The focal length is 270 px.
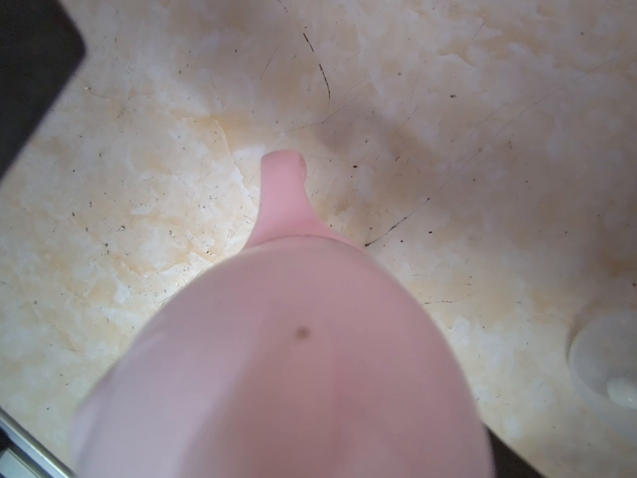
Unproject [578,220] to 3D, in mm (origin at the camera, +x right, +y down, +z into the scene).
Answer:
(191, -13, 207)

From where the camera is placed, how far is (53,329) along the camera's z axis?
21.5 cm

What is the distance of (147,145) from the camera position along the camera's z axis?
202 millimetres

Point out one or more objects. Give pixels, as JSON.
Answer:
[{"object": "pink eared cap", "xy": [293, 351]}]

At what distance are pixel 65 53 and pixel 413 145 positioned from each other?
7.88 inches

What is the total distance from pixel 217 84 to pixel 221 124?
2.8 cm

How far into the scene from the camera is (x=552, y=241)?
0.682 feet

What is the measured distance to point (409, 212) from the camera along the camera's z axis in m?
0.21

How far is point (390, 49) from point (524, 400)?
0.27 metres

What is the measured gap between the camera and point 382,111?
200 mm

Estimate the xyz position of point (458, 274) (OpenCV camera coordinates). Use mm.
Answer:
(106, 25, 210)

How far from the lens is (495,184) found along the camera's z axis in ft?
0.67

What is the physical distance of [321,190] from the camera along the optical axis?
205 mm

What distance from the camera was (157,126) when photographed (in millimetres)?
201

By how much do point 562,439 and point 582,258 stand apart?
0.13m
